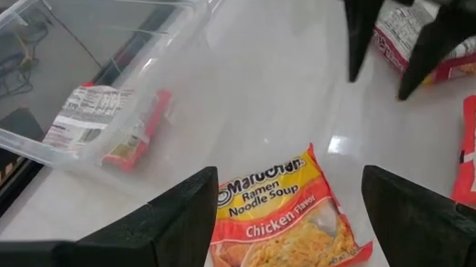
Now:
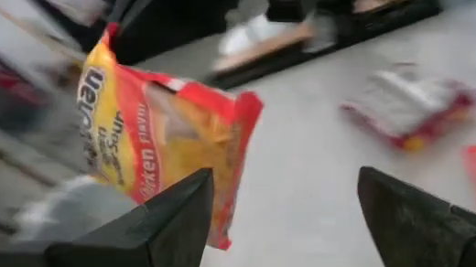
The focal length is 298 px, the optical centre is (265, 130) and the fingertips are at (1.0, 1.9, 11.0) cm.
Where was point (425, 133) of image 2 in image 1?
[436, 73]
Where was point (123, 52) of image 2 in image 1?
out of view
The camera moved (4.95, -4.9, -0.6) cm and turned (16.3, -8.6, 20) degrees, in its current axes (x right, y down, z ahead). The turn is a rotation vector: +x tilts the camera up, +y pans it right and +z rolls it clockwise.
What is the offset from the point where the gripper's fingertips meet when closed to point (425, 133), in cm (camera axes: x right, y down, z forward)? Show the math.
Same point in image 1: (436, 73)
Lens distortion: small
With the camera's turn undone = (436, 73) rotated by (-16.3, 8.6, -20) degrees = (474, 90)
Shift in x = 474 - 425 = 49 px
Pixels from centre = 474 - 265 = 209 px
Depth = (focal length * move right - pixels from centre * move ahead) / shift = (298 * 4.95 - 209 * (-0.6)) / 49 = (1475.1 - (-125.4)) / 49 = 1600.5 / 49 = 32.7 cm
Right of the camera = (x - centre x) * depth / focal length = (425 - 265) * 32.7 / 298 = 17.6 cm
Down from the camera = (y - centre y) * depth / focal length = (133 - 130) * 32.7 / 298 = 0.3 cm
From the fingertips = (right, down, depth) - fingertips = (17.6, 0.3, 32.7) - (1.0, 1.9, 11.0) = (16.6, -1.6, 21.7) cm
Between the fingers? no
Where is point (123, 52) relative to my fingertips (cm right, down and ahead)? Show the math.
Same point in image 1: out of view, so can't triangulate
Depth ≈ 17.3 cm
Right of the camera = (x - centre x) * depth / focal length = (123 - 265) * 17.3 / 298 = -8.2 cm
Down from the camera = (y - centre y) * depth / focal length = (52 - 130) * 17.3 / 298 = -4.5 cm
From the fingertips = (right, down, depth) - fingertips = (-8.2, -4.5, 17.3) - (1.0, 1.9, 11.0) = (-9.2, -6.4, 6.3) cm
Between the fingers? no
